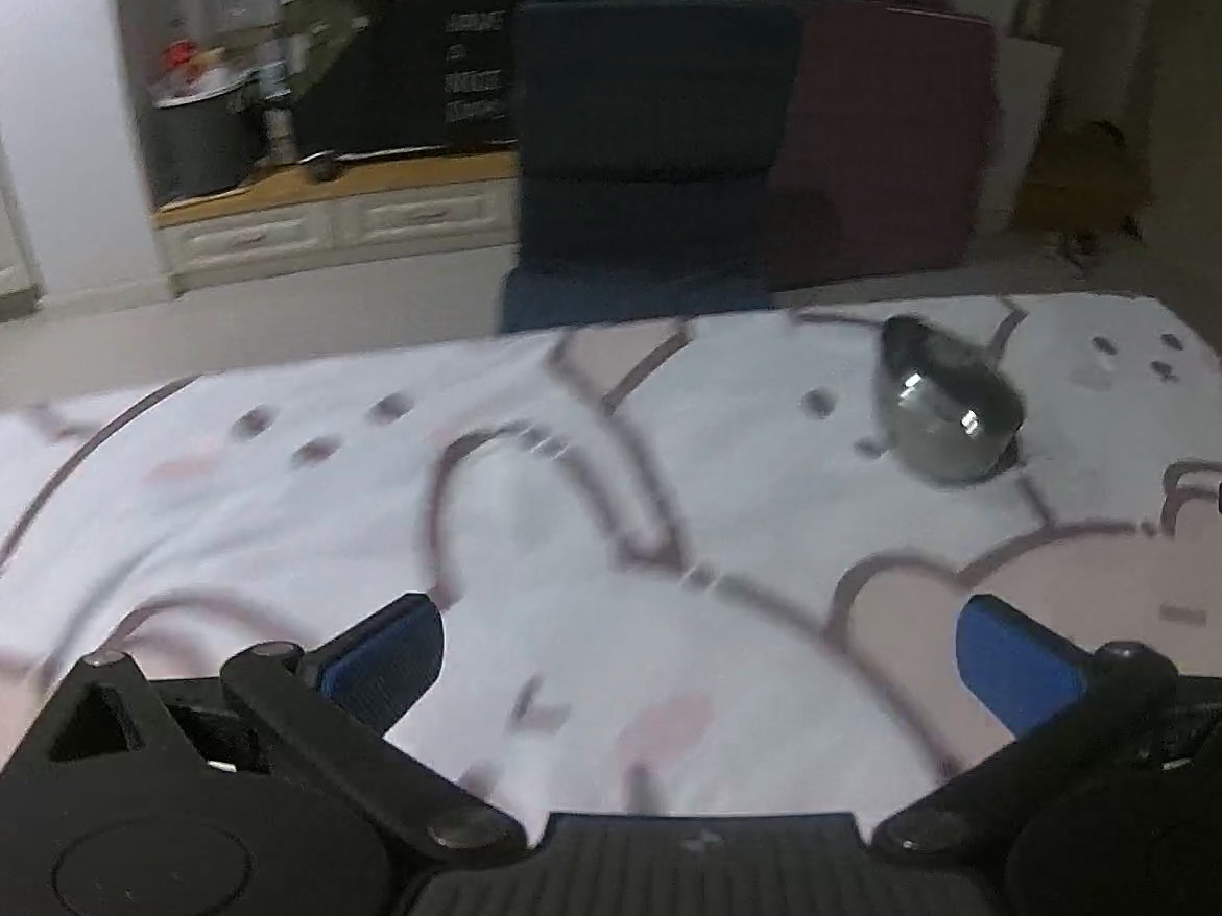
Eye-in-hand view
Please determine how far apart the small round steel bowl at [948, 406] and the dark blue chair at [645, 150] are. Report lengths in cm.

77.2 cm

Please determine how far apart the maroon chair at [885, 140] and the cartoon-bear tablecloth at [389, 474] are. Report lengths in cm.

177.4 cm

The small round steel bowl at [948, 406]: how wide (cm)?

9.0 cm

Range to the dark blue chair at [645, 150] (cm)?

106.5 cm

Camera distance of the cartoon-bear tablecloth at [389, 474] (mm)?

397 mm

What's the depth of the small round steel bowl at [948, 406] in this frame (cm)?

42.7 cm

